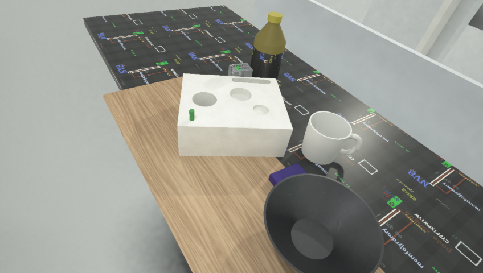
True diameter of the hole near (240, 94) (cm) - 4.3 cm
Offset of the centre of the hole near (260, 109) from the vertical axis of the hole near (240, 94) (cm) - 5.6 cm
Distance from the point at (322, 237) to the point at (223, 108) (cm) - 26.2 cm
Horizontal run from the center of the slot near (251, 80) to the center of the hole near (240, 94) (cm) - 5.6 cm
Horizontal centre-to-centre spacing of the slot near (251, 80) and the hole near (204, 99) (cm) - 11.9 cm
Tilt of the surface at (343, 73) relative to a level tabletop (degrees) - 90 deg
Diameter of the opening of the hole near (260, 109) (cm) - 3.0 cm
